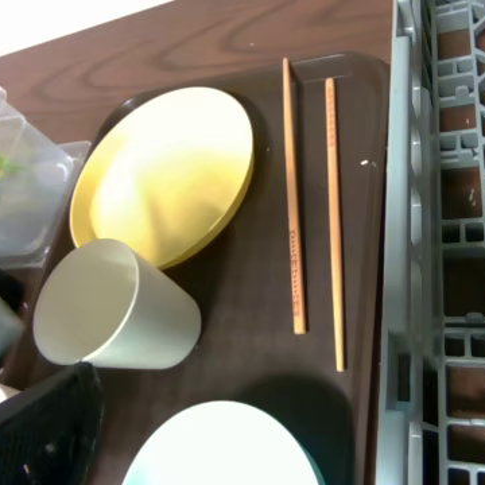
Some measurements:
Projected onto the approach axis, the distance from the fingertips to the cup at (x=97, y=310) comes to 16 centimetres.
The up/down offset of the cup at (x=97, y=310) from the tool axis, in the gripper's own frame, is 8 centimetres down.
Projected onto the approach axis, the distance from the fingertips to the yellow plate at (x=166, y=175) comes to 31 centimetres.
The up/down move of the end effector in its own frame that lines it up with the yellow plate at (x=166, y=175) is 4 centimetres down.
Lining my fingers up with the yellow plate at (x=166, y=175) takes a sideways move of 13 centimetres to the left.
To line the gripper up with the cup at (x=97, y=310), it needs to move 13 centimetres to the left.
